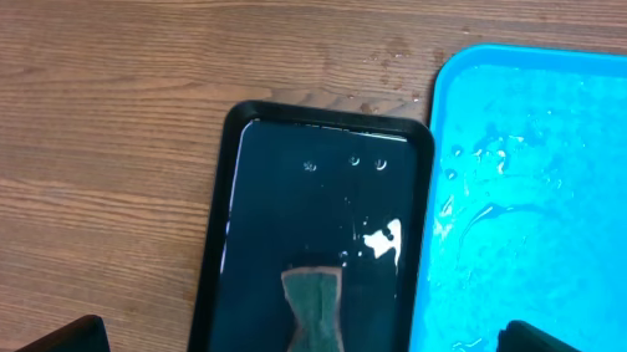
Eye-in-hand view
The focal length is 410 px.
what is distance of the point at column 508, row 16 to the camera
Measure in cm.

40.0cm

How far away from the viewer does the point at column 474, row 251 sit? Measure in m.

0.368m

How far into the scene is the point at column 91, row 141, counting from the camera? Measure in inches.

16.2in

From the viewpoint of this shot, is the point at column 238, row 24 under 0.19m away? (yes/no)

no

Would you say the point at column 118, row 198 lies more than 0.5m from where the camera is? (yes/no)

no

